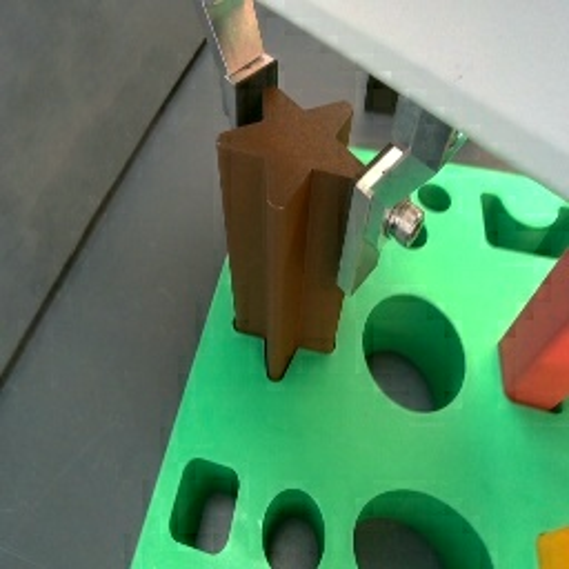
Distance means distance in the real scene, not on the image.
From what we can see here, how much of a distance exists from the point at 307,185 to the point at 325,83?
0.30 m

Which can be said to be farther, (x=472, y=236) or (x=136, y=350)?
(x=136, y=350)

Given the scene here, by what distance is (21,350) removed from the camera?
0.808 feet

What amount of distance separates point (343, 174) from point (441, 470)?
109 mm

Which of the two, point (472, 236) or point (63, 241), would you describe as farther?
point (63, 241)

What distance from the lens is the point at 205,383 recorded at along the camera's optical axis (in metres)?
0.18

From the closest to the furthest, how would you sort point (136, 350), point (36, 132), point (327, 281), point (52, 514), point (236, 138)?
point (236, 138), point (327, 281), point (52, 514), point (136, 350), point (36, 132)

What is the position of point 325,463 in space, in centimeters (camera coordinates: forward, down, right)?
(15.9, 6.0, 2.2)

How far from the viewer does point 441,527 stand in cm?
16.4

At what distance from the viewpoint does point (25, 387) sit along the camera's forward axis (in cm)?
23.3

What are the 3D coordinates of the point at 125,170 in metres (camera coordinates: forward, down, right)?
(0.331, -0.084, -0.145)

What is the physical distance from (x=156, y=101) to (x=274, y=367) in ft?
0.95

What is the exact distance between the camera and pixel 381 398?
6.75 inches

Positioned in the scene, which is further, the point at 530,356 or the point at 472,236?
the point at 472,236

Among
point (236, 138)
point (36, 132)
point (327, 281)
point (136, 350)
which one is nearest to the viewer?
point (236, 138)

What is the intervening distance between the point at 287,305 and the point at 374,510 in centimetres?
8.6

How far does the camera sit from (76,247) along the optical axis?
285 mm

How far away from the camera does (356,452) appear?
160mm

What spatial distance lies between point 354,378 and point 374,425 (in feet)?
0.07

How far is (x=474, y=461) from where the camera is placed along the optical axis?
0.514 feet

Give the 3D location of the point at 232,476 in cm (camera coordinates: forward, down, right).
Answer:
(16.4, 6.7, -2.2)

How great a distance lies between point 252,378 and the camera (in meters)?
0.18

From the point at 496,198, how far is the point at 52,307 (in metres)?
0.33
